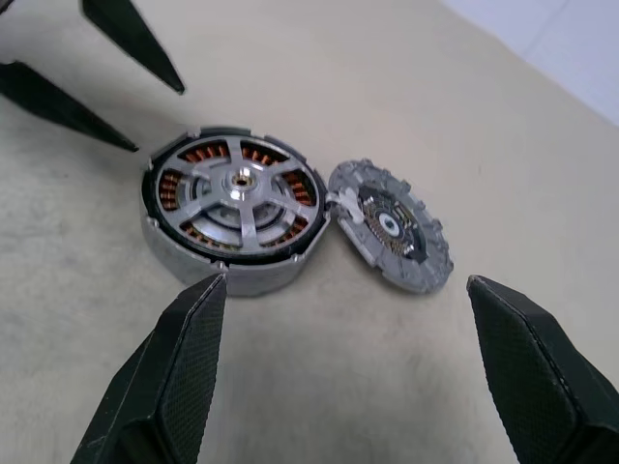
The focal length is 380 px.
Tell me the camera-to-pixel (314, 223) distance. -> The z-distance from the camera to pixel (314, 223) is 7.1 in.
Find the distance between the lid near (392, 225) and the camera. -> The distance between the lens and the lid near (392, 225) is 8.5 in.
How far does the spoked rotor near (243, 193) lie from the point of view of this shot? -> From where the picture was taken, the spoked rotor near (243, 193) is about 6.8 in away.
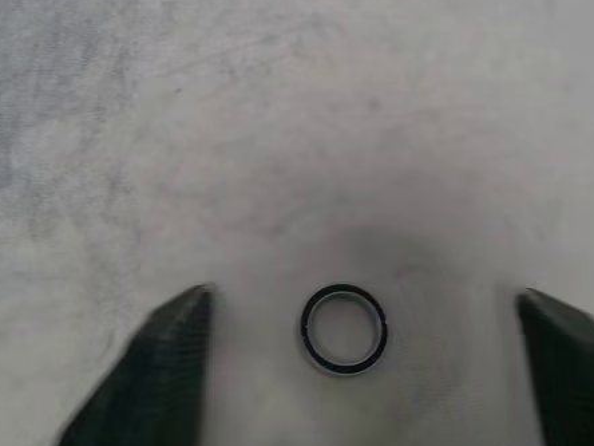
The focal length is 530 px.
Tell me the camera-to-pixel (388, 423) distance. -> The z-distance from the camera to pixel (388, 423) is 4.0 in.
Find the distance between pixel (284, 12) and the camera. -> The distance between the lens and pixel (284, 12) is 5.2 in.
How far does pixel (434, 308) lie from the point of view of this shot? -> From where the picture was taken, pixel (434, 308) is about 4.4 in away.
